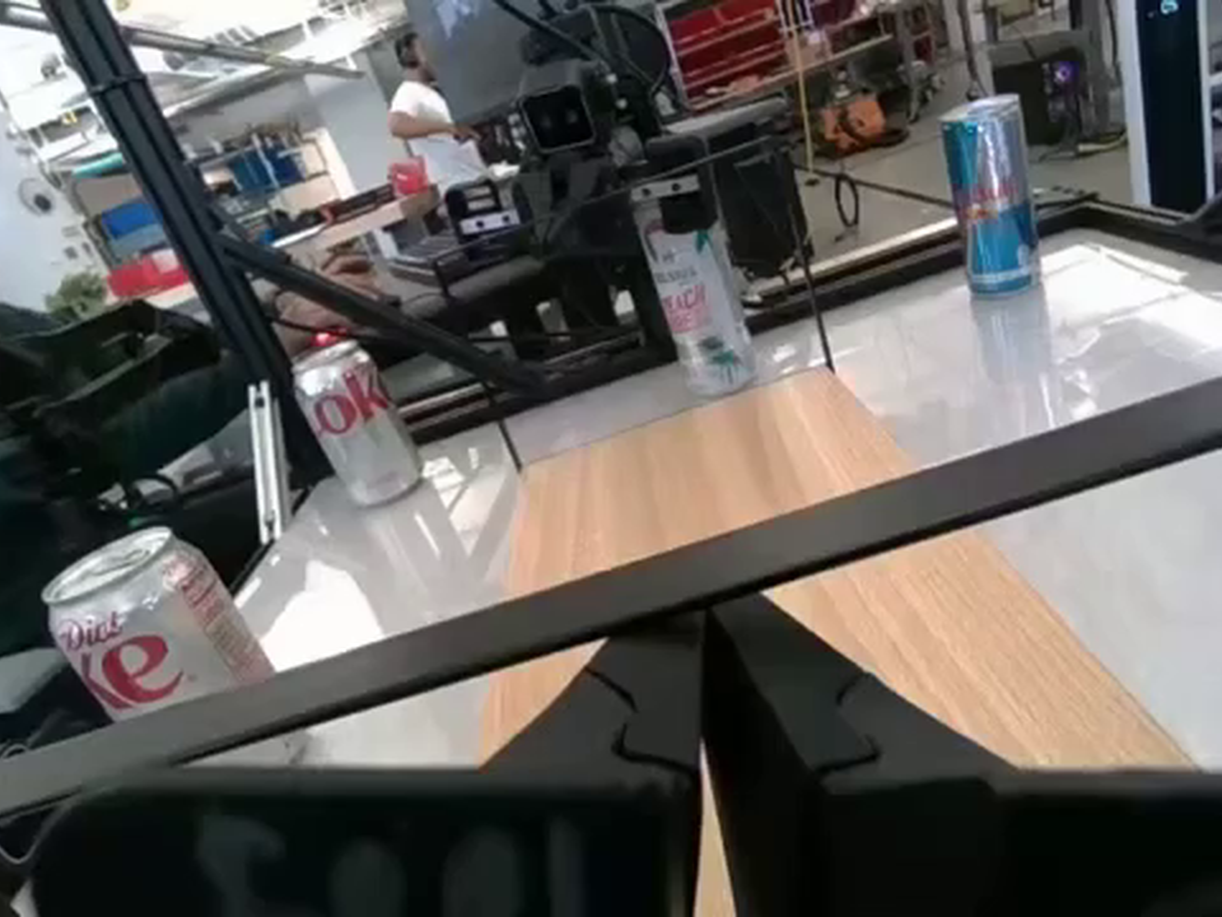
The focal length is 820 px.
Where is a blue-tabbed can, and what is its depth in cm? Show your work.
Location: (981, 126)
Opposite edges: (979, 101), (1005, 293)
Size in pixels = sqrt((1005 - 979)^2 + (293 - 101)^2) = 194 px
Actual size ≈ 14.2 cm
Distance from the camera = focal length * actual size / size in pixels = 820 * 14.2 / 194 = 60.0 cm
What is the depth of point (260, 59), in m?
3.134
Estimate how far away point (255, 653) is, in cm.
39.2
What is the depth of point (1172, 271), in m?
0.576
